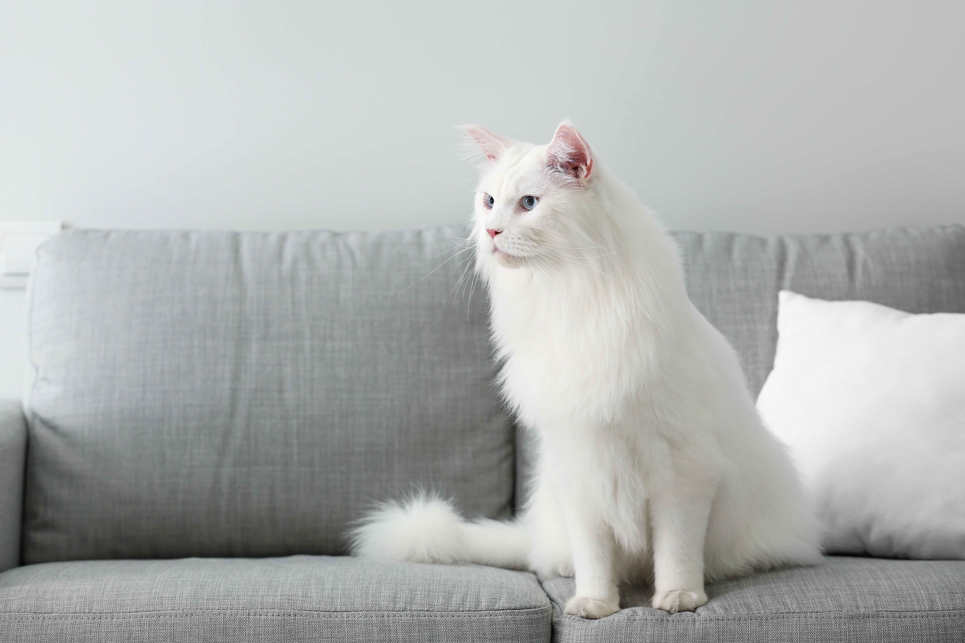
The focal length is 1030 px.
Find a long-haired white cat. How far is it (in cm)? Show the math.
Pixel: (606, 403)
Edges: (529, 145), (672, 611)
Span in pixels = √((672 − 529)² + (611 − 145)²) = 487 px
Physical span ≈ 49.0 cm
Distance from the camera = focal length × physical span ÷ span in pixels = 1030 × 49.0 ÷ 487 = 103.6 cm
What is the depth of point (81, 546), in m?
1.277
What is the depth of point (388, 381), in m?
1.364
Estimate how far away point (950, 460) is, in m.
1.135
